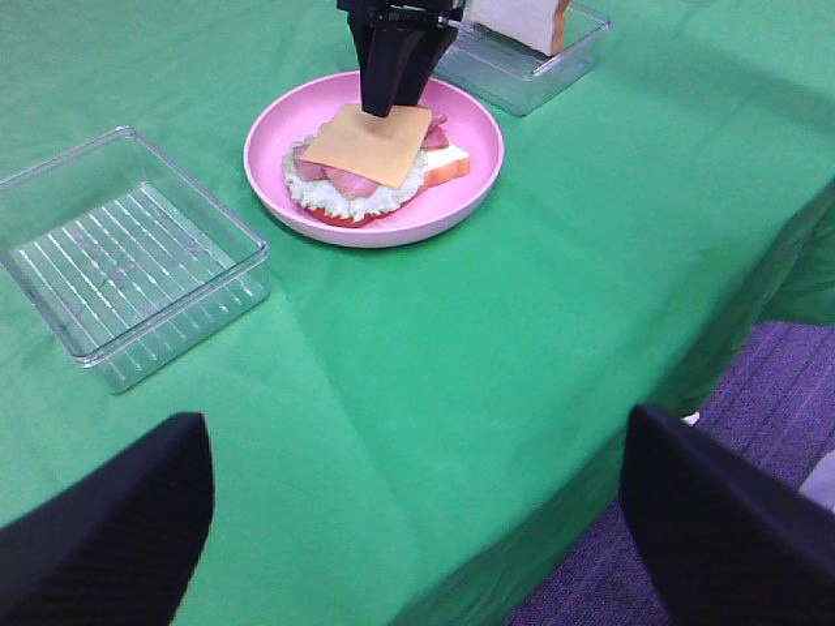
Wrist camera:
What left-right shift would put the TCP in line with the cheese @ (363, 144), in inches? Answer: left: 1.4 in
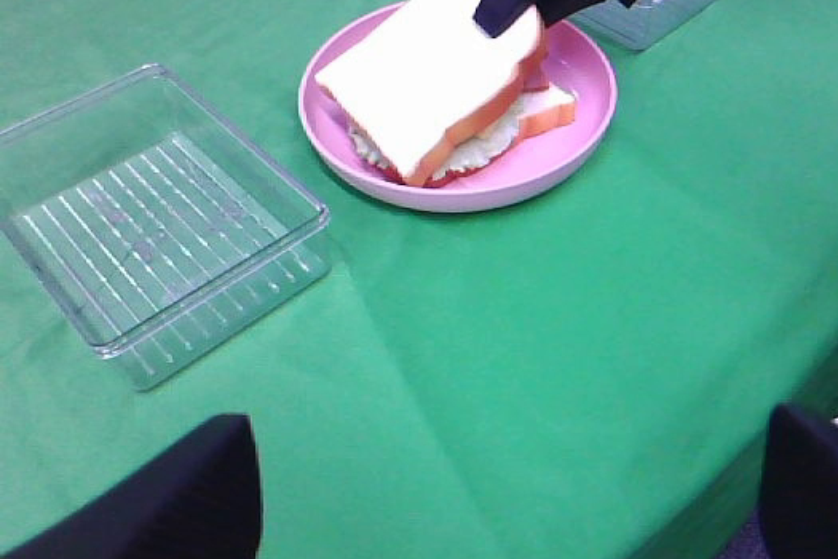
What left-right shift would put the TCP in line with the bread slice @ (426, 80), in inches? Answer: left: 1.7 in
